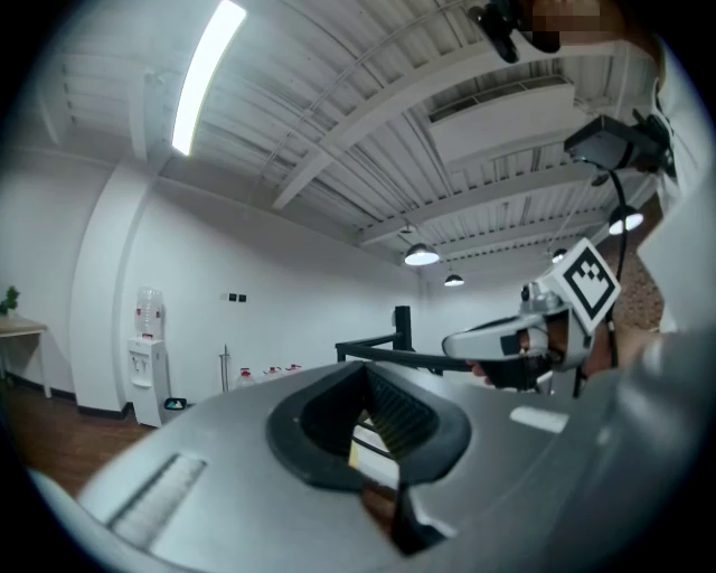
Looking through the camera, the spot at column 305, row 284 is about 2.28m away.
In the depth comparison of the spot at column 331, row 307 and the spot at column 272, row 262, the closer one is the spot at column 272, row 262.
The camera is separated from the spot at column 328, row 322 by 2.45m.
